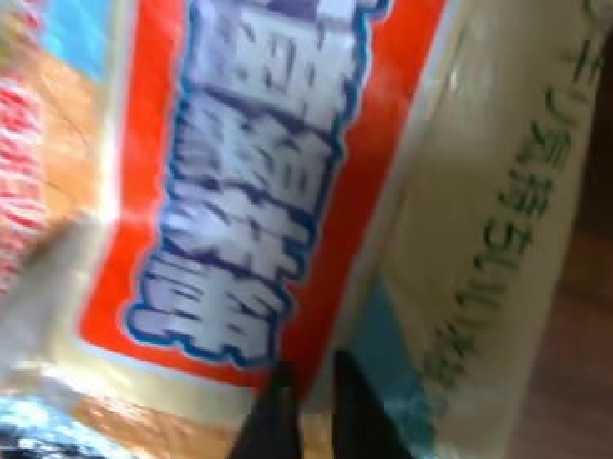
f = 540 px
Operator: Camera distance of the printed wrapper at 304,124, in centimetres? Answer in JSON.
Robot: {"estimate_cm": 8.3}
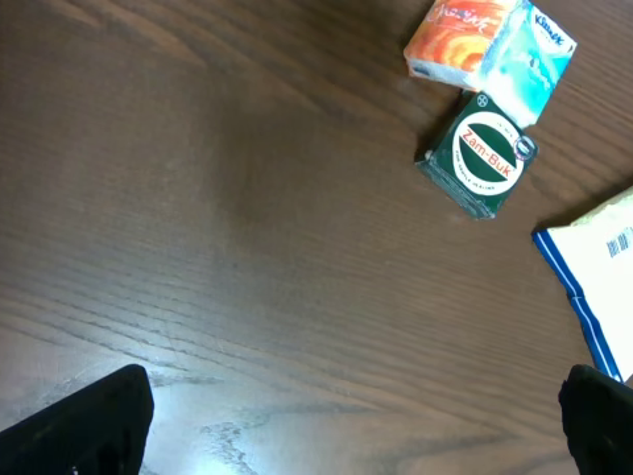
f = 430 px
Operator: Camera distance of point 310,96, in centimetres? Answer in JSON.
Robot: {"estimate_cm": 28.0}
